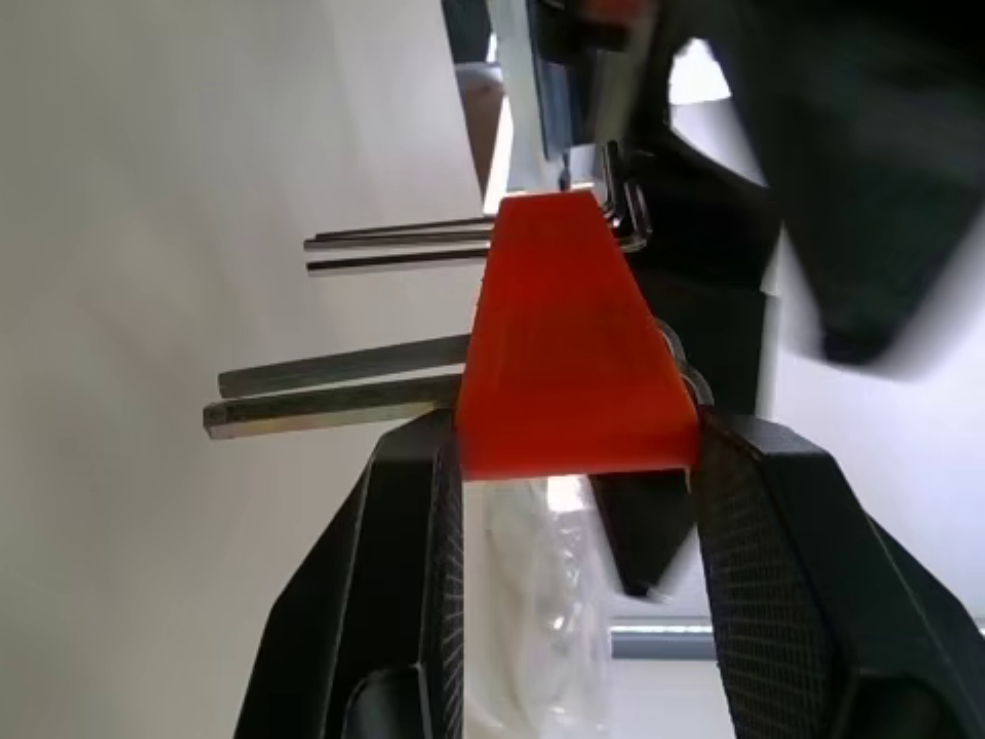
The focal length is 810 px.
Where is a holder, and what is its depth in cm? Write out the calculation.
Location: (571, 356)
Opposite edges: (470, 338), (659, 330)
Apparent size = sqrt((659 - 470)^2 + (338 - 330)^2) = 189 px
Actual size: about 2.5 cm
Depth = focal length * actual size / apparent size = 810 * 2.5 / 189 = 10.7 cm
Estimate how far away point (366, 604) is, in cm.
6.5
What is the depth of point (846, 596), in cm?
6.2
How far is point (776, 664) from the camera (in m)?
0.069
